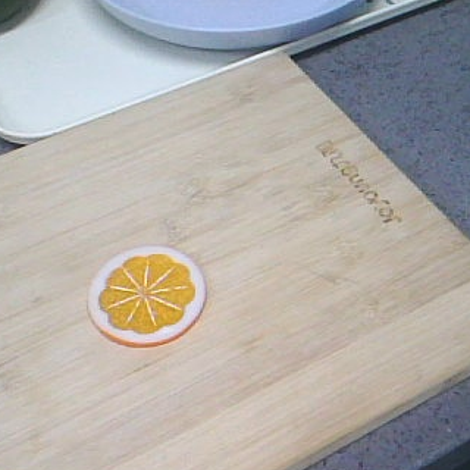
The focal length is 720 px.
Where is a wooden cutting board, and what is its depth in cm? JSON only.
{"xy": [351, 303], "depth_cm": 34.8}
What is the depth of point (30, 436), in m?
0.311
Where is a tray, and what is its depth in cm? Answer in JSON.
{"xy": [49, 71], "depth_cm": 47.4}
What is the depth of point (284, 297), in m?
0.351
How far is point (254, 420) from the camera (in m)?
0.314
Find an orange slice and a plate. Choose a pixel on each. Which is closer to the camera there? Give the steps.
Orange slice: at (149, 288), depth ≈ 35.2 cm
Plate: at (178, 8), depth ≈ 50.8 cm
Depths: 35.2 < 50.8
Closer to the camera: orange slice
